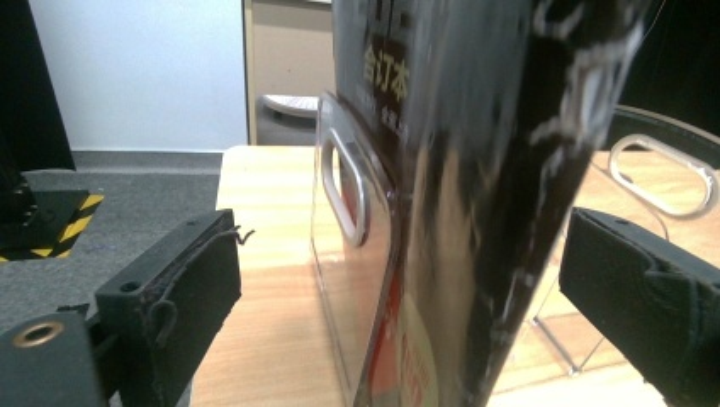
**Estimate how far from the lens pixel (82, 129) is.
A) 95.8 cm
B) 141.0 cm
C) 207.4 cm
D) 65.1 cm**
B

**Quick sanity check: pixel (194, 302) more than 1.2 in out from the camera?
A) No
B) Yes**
B

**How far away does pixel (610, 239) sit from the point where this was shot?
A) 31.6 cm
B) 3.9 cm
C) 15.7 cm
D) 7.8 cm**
D

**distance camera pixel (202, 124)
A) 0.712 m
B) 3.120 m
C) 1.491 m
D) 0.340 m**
C

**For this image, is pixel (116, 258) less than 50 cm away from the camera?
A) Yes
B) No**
B

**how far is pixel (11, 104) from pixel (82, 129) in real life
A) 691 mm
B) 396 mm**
B

